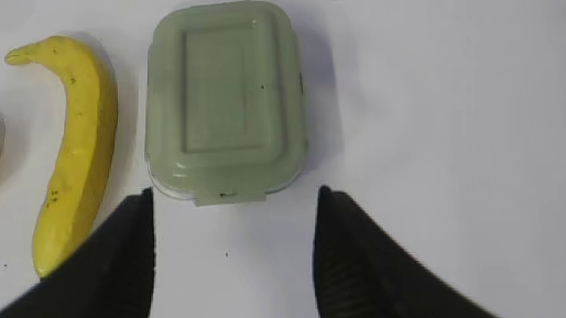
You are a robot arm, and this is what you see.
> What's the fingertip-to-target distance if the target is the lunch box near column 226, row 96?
24.1 centimetres
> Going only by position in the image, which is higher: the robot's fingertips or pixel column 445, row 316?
The robot's fingertips
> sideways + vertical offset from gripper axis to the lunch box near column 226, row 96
Right: 0.1 centimetres and down: 6.4 centimetres
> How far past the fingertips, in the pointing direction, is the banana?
23.9 centimetres
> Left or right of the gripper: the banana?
Left
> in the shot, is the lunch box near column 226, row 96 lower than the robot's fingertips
No
